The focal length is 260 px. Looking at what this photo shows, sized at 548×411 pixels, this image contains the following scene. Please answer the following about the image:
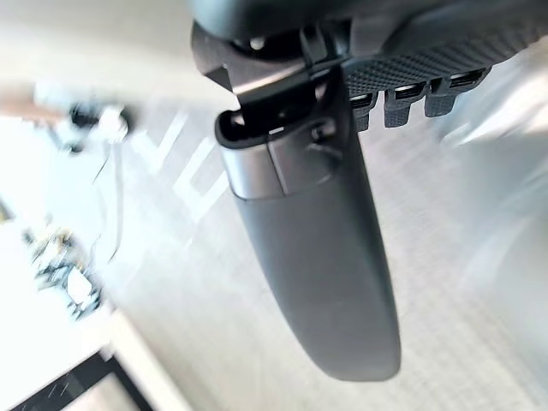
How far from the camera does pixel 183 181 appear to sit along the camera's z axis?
0.84 metres

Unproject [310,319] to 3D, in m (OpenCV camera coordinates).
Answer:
(0.008, 0.029, 0.067)

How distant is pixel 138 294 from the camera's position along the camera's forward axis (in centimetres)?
98.8

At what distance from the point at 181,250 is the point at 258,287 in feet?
0.98

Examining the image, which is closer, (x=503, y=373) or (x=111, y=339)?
(x=503, y=373)

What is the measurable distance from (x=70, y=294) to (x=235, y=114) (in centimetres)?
144.2

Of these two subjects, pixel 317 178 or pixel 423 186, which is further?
pixel 423 186

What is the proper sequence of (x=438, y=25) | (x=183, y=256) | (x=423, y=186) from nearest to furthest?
(x=438, y=25) → (x=423, y=186) → (x=183, y=256)

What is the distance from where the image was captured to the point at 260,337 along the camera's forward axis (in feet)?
2.76

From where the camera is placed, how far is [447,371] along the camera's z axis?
632mm

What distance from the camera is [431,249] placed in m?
0.59

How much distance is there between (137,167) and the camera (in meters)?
0.89

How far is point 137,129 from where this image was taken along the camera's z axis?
86.6cm

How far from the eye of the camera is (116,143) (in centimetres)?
90.2

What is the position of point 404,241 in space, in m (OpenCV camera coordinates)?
(0.293, 0.075, 0.608)

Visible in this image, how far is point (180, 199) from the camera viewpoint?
860mm

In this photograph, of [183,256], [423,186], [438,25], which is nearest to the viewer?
[438,25]

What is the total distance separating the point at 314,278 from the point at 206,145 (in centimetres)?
79.7

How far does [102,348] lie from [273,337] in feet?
2.74

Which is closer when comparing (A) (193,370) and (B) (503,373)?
(B) (503,373)

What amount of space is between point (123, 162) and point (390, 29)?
3.404 ft

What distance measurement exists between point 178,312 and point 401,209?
2.707ft

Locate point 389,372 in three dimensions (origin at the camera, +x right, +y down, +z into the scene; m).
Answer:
(0.033, 0.050, 0.079)
